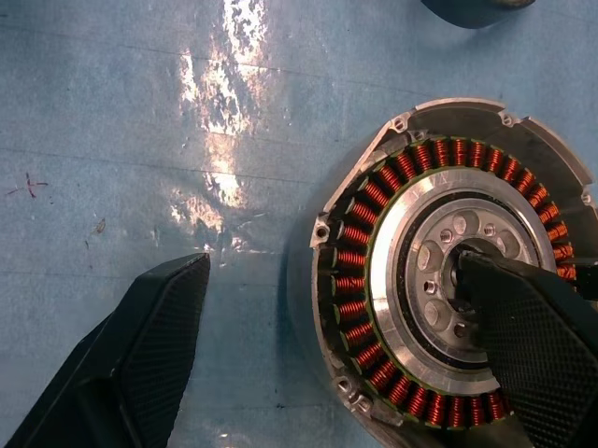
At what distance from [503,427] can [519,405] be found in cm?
1.9

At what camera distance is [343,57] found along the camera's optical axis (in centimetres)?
13.7

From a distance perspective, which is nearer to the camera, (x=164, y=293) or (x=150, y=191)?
(x=164, y=293)

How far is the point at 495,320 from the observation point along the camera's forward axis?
0.277ft

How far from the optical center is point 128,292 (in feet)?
0.238

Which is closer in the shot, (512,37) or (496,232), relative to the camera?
(496,232)

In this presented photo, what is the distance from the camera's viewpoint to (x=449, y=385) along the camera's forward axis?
9.8cm

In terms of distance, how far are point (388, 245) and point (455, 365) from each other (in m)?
0.037

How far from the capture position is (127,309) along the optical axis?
6.8 cm

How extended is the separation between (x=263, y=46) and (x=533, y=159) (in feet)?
0.316

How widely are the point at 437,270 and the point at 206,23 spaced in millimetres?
107

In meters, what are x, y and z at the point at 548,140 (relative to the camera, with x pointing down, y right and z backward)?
(-0.025, 0.075, -0.109)

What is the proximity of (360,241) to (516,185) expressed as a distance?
0.166 ft

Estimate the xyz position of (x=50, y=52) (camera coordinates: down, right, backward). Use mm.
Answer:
(-51, -72, -107)

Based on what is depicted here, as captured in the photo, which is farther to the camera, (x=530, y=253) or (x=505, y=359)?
(x=530, y=253)

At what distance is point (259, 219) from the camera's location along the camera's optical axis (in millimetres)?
124

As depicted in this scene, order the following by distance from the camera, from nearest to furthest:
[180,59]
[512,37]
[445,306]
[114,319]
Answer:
[114,319], [445,306], [180,59], [512,37]

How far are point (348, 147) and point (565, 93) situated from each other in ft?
0.391

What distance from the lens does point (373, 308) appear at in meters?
0.097

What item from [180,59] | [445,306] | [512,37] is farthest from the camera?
[512,37]

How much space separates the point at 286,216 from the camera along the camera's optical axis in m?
0.127

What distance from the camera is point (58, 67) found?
10.7 cm

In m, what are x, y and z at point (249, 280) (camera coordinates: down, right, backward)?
(0.018, -0.015, -0.121)
